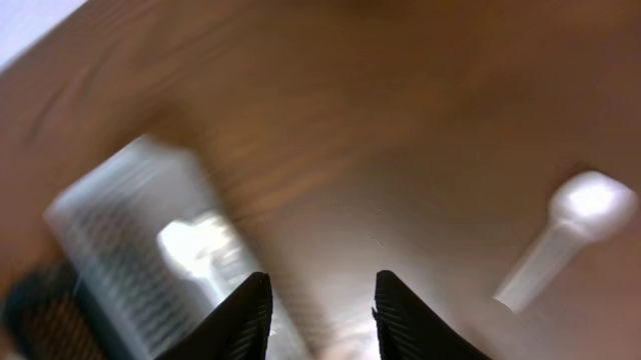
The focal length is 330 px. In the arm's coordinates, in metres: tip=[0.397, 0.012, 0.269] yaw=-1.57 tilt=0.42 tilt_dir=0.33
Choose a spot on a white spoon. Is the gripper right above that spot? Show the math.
White spoon: pixel (593, 204)
Where the gripper would land: (354, 200)
Error right in the image ≈ 0.249 m
Error up in the image ≈ 0.001 m
Image right, in the arm's axes = (cos(yaw), sin(yaw)) = (cos(-1.57), sin(-1.57)) = (0.001, -1.000)
Image up, in the arm's axes = (-sin(yaw), cos(yaw)) = (1.000, 0.001)
Move = error right × image right + error up × image up = 0.249 × (0.001, -1.000) + 0.001 × (1.000, 0.001) = (0.001, -0.249) m
Target = tip + move = (0.397, 0.012) + (0.001, -0.249) = (0.398, -0.237) m
Length of the move = √(0.001² + (-0.249)²) = 0.249 m
Lined up (within 0.02 m)? 0.249 ≥ 0.02, so no
